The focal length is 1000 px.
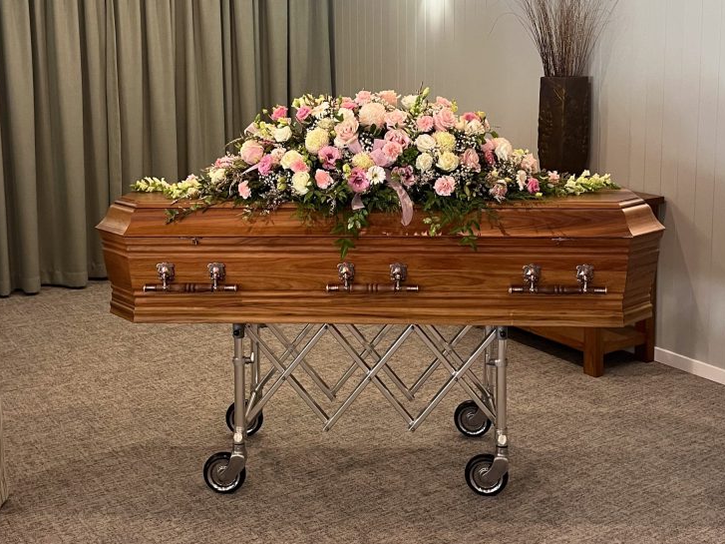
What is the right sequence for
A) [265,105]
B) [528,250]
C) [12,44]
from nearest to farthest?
[528,250]
[12,44]
[265,105]

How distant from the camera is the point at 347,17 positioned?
6454 mm

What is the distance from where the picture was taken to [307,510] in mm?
2841

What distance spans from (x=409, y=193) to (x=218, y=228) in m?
0.52

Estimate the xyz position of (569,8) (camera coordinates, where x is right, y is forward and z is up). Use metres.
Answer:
(0.90, 4.35, 1.14)

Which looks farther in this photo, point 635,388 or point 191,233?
point 635,388

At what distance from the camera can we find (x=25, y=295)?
5694 millimetres

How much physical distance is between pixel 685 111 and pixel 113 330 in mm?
2815

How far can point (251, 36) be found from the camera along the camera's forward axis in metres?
6.32

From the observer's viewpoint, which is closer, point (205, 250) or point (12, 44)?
point (205, 250)

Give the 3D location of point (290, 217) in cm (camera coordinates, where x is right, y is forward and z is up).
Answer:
(-19, 267, 15)

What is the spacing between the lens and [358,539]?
2672mm

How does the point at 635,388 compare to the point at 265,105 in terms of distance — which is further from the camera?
the point at 265,105

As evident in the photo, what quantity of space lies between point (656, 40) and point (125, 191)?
10.9 feet

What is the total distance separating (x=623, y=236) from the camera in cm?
262

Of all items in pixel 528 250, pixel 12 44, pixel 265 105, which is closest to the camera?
pixel 528 250

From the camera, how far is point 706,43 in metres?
3.84

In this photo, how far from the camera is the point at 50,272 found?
5.93 metres

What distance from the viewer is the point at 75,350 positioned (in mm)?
4537

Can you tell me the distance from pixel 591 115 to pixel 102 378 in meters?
2.40

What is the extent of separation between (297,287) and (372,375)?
1.18 feet

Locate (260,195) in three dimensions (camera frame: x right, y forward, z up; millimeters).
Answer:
(-276, 2719, 208)

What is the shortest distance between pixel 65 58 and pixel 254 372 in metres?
3.23
